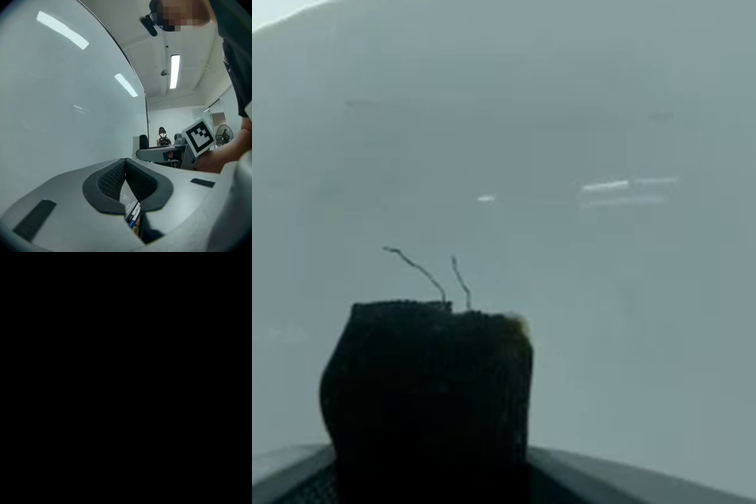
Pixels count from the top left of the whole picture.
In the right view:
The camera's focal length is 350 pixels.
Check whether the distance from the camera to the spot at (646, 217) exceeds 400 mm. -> Nope
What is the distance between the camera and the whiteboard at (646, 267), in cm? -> About 19.2 cm from the camera.
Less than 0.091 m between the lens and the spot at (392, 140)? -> Nope
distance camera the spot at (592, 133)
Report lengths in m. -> Approximately 0.210 m.
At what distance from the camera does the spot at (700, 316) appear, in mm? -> Roughly 186 mm.
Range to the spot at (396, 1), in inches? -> 9.0 in from the camera.
